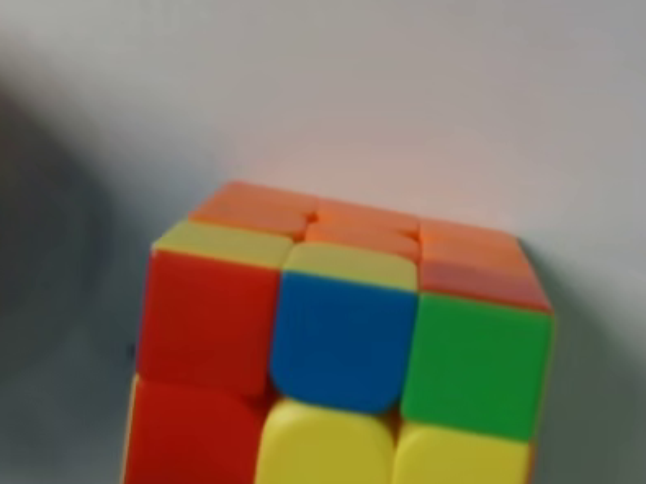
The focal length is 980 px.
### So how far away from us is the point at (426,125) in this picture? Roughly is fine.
0.18m.

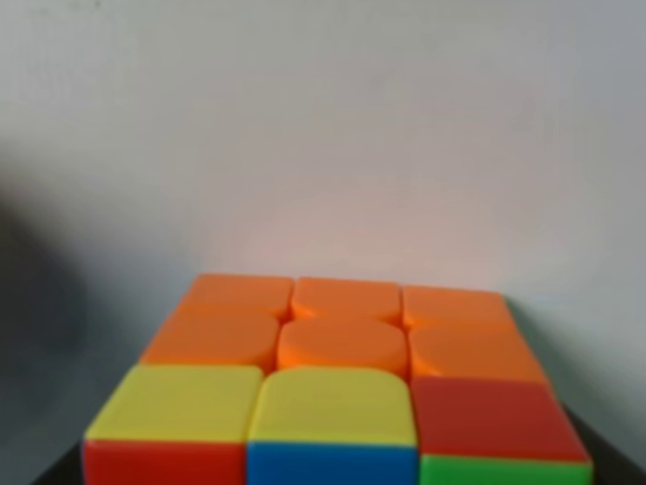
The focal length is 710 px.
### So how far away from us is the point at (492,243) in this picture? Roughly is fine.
0.13m.

